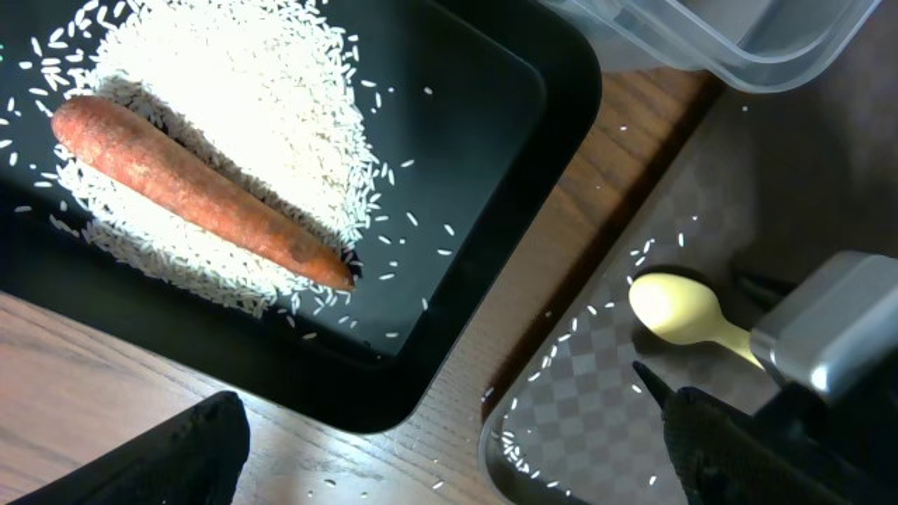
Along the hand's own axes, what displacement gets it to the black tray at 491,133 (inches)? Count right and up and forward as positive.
[0.7, 1.2, 5.4]
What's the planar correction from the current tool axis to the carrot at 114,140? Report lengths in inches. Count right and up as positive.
[-4.9, 1.4]
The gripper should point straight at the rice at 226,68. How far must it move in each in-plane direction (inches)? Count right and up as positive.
[-3.7, 2.3]
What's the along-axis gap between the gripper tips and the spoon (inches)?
5.1
